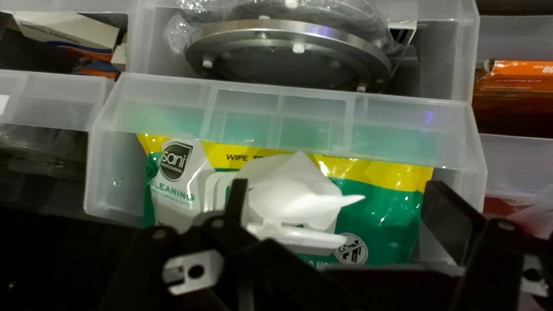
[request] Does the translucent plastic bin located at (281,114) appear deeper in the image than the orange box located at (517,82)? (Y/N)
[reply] N
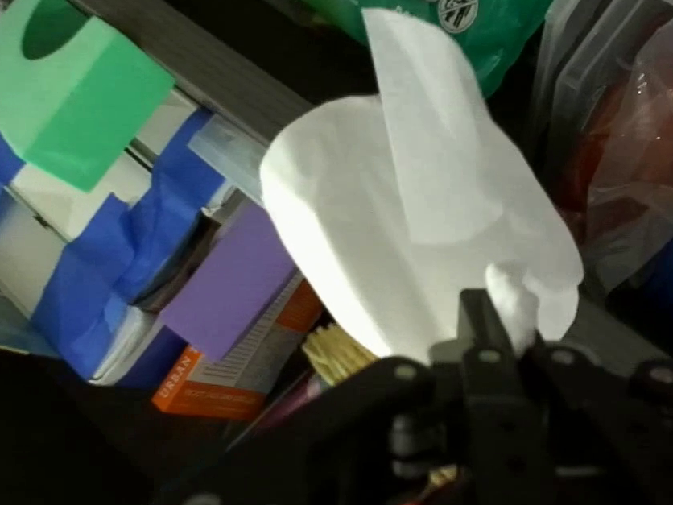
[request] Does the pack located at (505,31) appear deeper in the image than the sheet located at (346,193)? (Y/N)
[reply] Y
